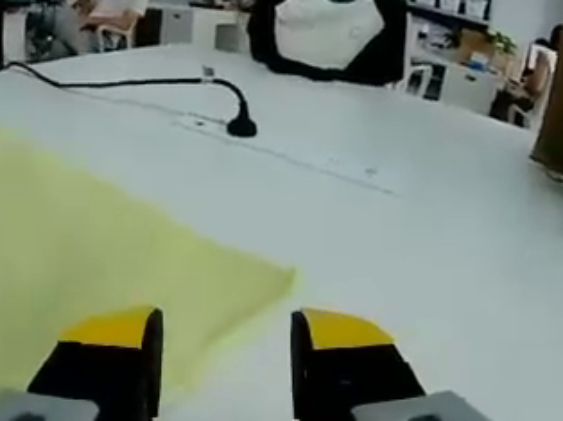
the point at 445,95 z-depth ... 246.4cm.
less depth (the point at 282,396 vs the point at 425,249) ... The point at 282,396.
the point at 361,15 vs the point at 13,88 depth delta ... 46.7cm.
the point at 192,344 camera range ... 18.7cm.
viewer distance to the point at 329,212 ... 33.3cm.
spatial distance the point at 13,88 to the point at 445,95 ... 264.4cm.
